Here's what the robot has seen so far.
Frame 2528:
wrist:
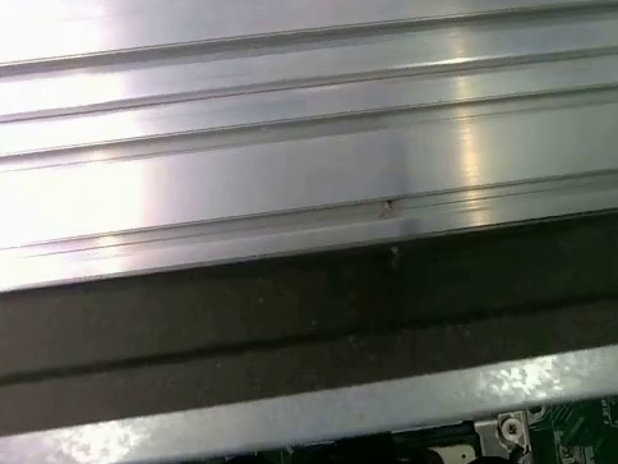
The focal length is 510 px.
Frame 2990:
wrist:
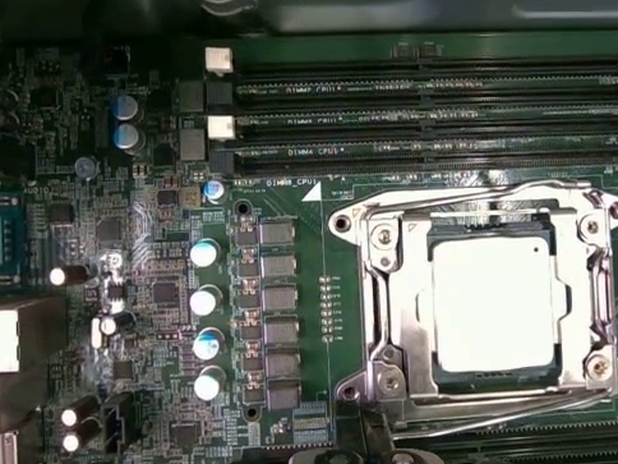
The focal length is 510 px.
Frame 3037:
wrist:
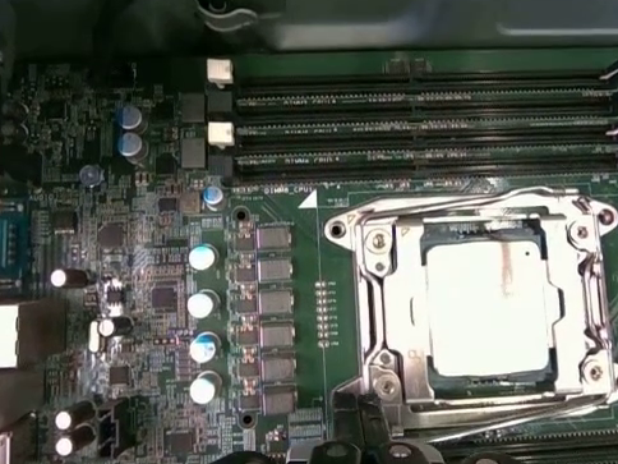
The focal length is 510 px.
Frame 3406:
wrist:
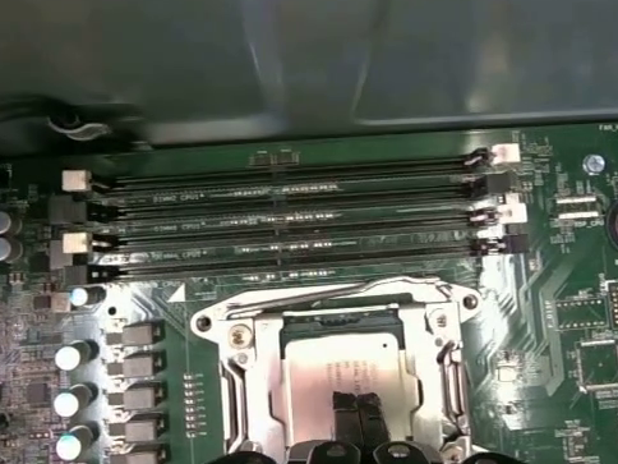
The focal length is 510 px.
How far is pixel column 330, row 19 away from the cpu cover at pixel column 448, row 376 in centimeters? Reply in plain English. Estimated: 12.4 cm.
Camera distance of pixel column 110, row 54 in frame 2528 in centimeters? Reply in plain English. 22.3 cm, roughly.
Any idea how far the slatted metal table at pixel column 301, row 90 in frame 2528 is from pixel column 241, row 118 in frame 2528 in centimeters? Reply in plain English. My estimate is 2.9 cm.
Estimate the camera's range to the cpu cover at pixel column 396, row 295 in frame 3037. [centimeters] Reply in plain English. Roughly 16.4 cm.
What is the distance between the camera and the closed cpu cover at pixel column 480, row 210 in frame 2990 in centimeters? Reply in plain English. 16.3 cm, roughly.
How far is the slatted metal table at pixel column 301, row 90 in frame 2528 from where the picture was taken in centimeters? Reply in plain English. About 22.3 cm from the camera.
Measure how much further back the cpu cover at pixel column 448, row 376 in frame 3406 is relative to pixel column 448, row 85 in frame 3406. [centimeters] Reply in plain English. Around 2.7 cm deeper.
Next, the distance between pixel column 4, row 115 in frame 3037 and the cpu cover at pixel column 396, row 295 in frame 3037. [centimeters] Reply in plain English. roughly 14.2 cm
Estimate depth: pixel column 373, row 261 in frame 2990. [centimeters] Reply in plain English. 16.4 cm from the camera.
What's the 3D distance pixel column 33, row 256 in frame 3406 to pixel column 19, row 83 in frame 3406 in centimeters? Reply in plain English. Roughly 7.3 cm in a straight line.
